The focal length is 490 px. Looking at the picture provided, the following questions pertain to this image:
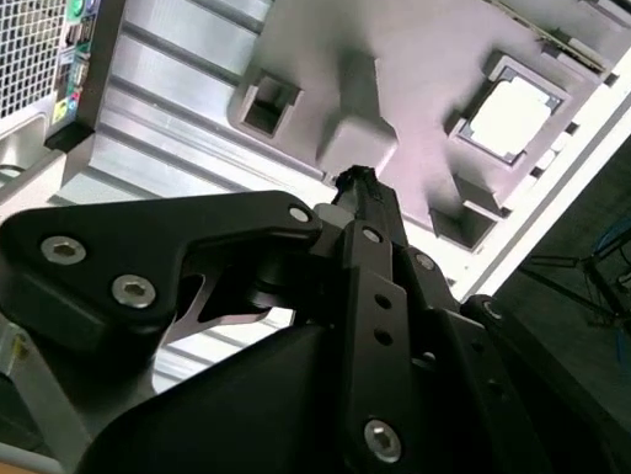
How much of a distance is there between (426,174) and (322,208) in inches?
9.68

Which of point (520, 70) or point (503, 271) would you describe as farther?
point (503, 271)

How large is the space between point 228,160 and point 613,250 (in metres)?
1.174

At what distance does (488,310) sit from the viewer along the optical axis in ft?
0.386

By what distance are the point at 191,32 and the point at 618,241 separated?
4.057 ft

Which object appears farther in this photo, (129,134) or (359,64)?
(129,134)

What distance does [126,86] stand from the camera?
0.353m

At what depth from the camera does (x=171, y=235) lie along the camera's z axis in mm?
91

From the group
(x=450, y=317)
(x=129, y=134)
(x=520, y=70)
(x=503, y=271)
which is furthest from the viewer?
(x=503, y=271)

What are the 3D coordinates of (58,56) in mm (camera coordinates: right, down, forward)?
(-150, -106, 287)

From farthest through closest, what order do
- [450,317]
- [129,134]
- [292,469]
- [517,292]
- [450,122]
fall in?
1. [517,292]
2. [129,134]
3. [450,122]
4. [450,317]
5. [292,469]

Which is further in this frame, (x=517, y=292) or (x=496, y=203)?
(x=517, y=292)

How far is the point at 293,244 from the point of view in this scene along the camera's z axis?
112mm

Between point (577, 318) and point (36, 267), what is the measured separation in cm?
166.7

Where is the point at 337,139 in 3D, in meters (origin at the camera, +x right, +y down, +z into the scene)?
(0.010, -0.042, 0.210)

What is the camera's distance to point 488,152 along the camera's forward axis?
13.42 inches

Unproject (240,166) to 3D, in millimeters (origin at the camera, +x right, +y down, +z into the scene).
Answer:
(-58, -55, 383)

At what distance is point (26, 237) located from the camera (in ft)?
0.249

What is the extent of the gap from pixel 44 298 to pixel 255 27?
295 mm

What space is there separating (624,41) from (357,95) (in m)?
0.195

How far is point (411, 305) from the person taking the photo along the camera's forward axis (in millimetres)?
113

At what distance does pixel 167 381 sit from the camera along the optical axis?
51.4cm

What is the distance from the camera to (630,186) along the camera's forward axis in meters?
1.255
